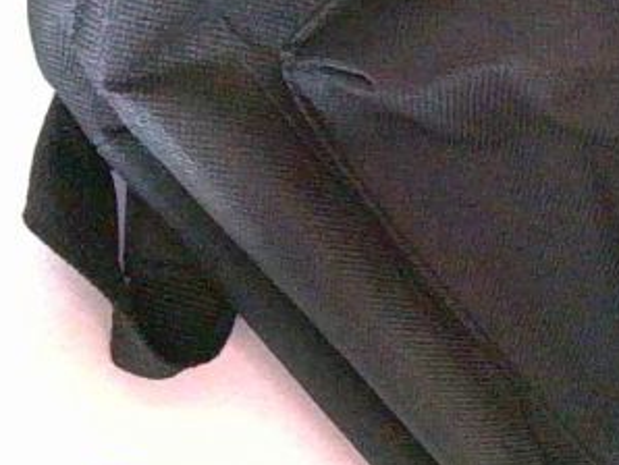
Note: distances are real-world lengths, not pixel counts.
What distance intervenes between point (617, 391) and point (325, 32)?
101 mm

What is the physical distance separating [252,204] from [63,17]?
48mm

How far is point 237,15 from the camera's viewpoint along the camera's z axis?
0.15 m

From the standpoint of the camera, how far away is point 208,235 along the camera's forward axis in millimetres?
173

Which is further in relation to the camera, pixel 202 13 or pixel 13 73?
pixel 13 73

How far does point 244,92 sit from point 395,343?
2.37 inches

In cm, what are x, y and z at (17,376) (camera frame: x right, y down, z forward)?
(-6.3, 3.2, 19.3)

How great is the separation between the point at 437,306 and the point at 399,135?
3.8 cm

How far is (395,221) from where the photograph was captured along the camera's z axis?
0.537 feet

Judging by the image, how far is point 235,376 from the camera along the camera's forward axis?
20.9cm

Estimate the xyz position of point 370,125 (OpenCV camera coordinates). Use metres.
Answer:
(0.012, -0.020, 0.156)

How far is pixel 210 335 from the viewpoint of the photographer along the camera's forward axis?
0.623 ft

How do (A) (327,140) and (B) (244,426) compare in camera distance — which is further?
(B) (244,426)

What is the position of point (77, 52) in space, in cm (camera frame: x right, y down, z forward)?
(-4.0, -3.2, 15.2)

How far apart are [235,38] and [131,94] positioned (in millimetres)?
20

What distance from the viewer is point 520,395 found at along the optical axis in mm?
176

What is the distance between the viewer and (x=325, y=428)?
0.22 metres

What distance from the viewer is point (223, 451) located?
20.7cm

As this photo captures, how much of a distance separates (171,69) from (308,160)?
3.0cm

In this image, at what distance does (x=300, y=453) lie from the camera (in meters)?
0.21

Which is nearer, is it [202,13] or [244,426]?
[202,13]
